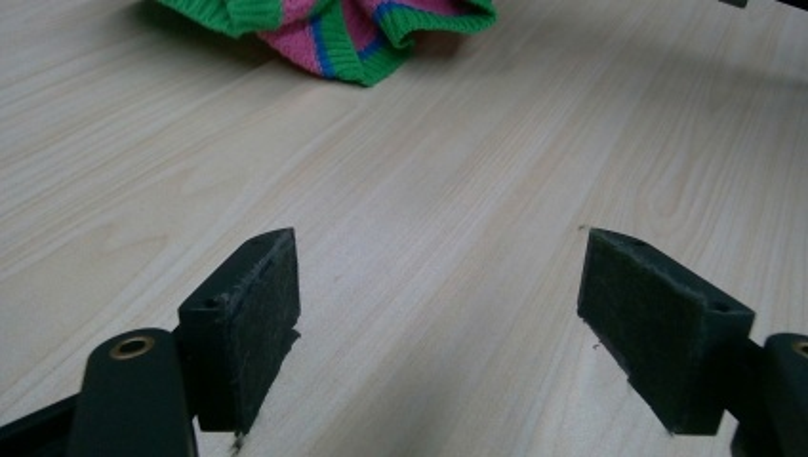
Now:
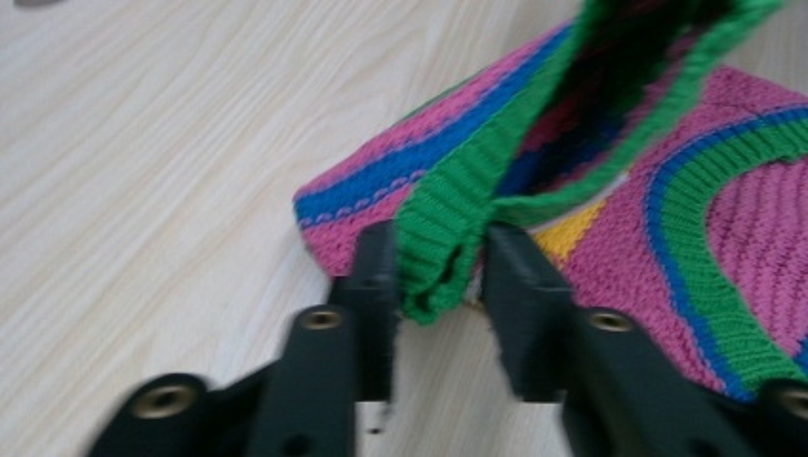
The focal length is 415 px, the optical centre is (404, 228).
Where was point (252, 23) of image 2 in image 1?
out of view
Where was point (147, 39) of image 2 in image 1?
out of view
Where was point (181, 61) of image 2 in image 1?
out of view
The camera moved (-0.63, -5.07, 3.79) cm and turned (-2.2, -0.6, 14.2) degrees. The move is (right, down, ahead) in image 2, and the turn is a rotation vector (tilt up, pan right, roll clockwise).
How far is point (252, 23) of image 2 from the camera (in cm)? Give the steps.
Match in image 1: out of view, so can't triangulate
Depth ≈ 25.8 cm
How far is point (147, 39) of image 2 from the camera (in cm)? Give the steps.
Match in image 1: out of view, so can't triangulate
Depth ≈ 25.7 cm
